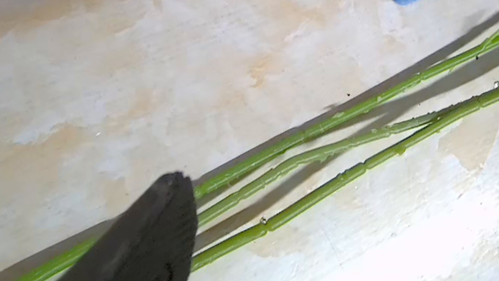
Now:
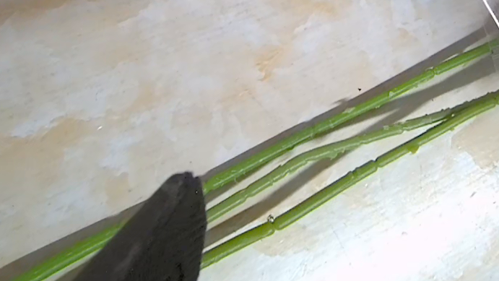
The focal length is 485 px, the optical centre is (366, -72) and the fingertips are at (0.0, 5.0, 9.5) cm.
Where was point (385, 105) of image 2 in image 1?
[374, 109]
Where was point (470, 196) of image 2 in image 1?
[457, 197]
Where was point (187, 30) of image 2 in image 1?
[181, 39]
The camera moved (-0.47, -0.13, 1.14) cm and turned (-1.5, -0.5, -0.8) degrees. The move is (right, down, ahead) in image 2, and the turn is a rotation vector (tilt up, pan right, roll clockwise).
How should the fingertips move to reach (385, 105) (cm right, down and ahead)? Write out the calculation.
Same point in image 1: (374, 109)
Lens distortion: small
Without the rotation = (374, 109) rotated by (1.5, 0.5, 0.8) degrees = (376, 95)
Parallax in y = 95 - 105 = -10 px
Pixels from centre = 95 - (-72) = 167 px
Depth = (focal length * move down - pixels from centre * move ahead) / parallax = (485 * (-0.13) - 167 * 1.14) / (-10) = (-63.05 - 190.38) / (-10) = -253.43 / (-10) = 25.3 cm
Right of the camera ~ 1.0 cm
Down from the camera ~ 8.7 cm
From the fingertips = (right, down, depth) - fingertips = (1.0, 8.7, 25.3) - (0.0, 5.0, 9.5) = (1.0, 3.7, 15.8) cm
If I closed now, would that point be between the fingertips? no
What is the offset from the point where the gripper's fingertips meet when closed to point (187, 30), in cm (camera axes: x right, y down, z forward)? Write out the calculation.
Same point in image 1: (181, 39)
Lens distortion: small
Without the rotation = (181, 39) rotated by (1.5, 0.5, 0.8) degrees = (185, 23)
Parallax in y = 23 - 30 = -7 px, too small to triangulate
Depth ~ 21.7 cm
Right of the camera ~ -8.0 cm
Down from the camera ~ 4.3 cm
From the fingertips = (right, down, depth) - fingertips = (-8.0, 4.3, 21.7) - (0.0, 5.0, 9.5) = (-8.0, -0.7, 12.2) cm
If I closed now, would that point be between the fingertips? no
